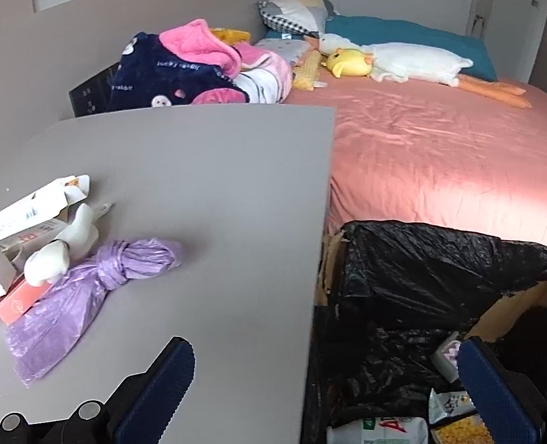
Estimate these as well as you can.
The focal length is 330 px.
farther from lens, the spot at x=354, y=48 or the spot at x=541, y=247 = The spot at x=354, y=48
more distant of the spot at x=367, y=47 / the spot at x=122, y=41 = The spot at x=367, y=47
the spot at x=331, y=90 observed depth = 1.20 m
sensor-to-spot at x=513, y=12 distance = 2.56 m
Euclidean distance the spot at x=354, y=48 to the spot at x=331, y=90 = 0.41 m
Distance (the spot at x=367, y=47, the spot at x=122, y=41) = 1.19 m
